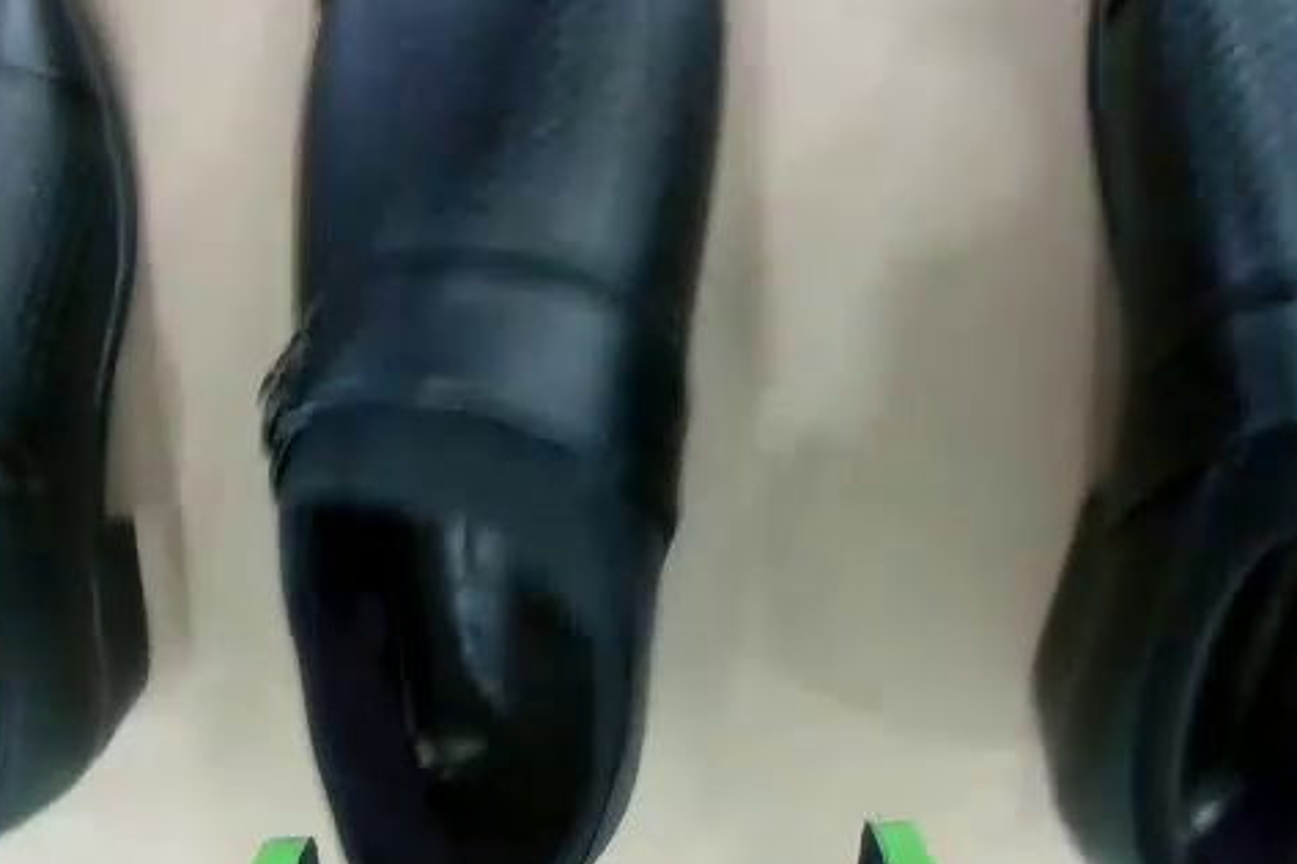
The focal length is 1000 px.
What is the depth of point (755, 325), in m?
0.22
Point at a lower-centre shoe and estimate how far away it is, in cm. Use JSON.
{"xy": [475, 399], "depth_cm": 14.3}
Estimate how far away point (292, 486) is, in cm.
15.0
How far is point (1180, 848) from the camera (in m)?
0.16
